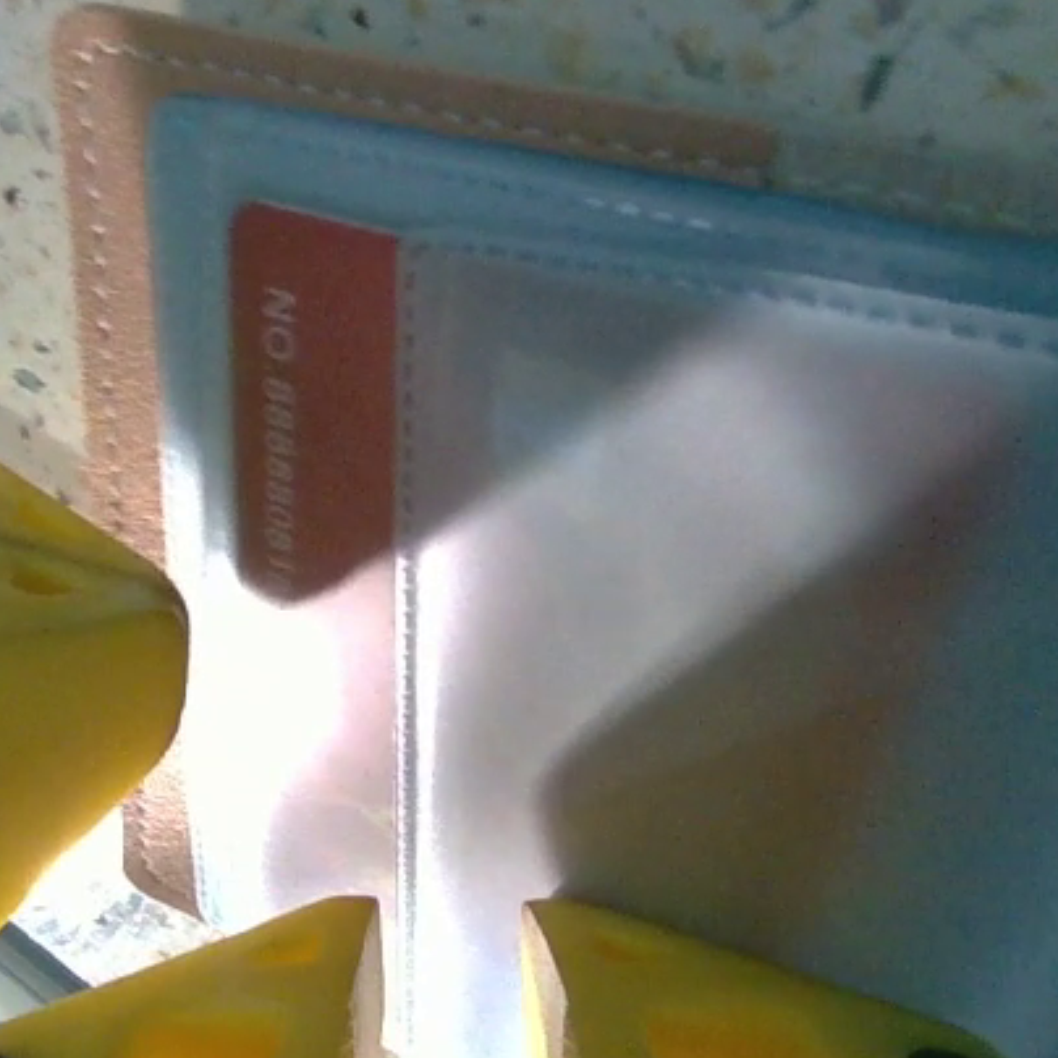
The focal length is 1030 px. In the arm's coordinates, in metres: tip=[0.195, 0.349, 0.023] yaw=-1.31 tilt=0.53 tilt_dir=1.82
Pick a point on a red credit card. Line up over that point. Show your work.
Red credit card: pixel (312, 281)
Spot straight below the gripper: (488, 906)
Offset right in the picture ≈ -0.016 m
Offset up in the picture ≈ 0.057 m
Picture right, in the arm's axes = (cos(yaw), sin(yaw)) = (cos(-1.31), sin(-1.31)) = (0.258, -0.966)
Picture up, in the arm's axes = (-sin(yaw), cos(yaw)) = (0.966, 0.258)
Move = offset right · picture right + offset up · picture up = -0.016 · (0.258, -0.966) + 0.057 · (0.966, 0.258) = (0.051, 0.030) m
Target = tip + move = (0.195, 0.349) + (0.051, 0.030) = (0.246, 0.379) m
Length of the move = √(0.051² + 0.030²) = 0.059 m
Lined up before moving (within 0.02 m)? 0.059 ≥ 0.02, so no
